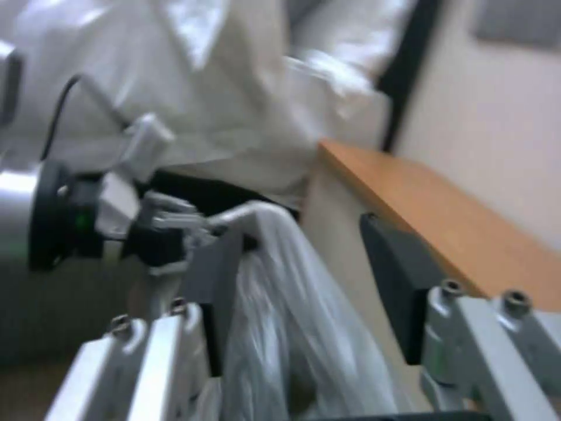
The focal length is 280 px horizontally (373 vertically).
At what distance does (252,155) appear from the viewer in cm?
57.3

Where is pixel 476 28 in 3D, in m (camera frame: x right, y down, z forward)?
(0.421, -0.297, 0.612)

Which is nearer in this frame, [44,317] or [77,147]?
[77,147]

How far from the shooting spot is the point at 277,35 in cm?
46.6

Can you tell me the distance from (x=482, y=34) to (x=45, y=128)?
809 millimetres

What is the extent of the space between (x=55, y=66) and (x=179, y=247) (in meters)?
0.272

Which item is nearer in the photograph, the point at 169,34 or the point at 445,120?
the point at 169,34

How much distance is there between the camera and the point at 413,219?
0.373m

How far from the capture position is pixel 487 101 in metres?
0.598

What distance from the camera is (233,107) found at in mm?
477

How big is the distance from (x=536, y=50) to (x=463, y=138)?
163mm

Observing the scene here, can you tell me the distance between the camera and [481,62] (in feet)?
1.986

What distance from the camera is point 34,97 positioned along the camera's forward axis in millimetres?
371

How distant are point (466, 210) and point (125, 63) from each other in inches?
22.70

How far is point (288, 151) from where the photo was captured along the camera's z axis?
63.1cm

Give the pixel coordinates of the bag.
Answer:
(286,333)

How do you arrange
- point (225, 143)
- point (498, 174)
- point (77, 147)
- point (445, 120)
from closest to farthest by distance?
1. point (77, 147)
2. point (225, 143)
3. point (498, 174)
4. point (445, 120)

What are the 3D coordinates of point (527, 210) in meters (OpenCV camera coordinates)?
(0.470, -0.001, 0.539)
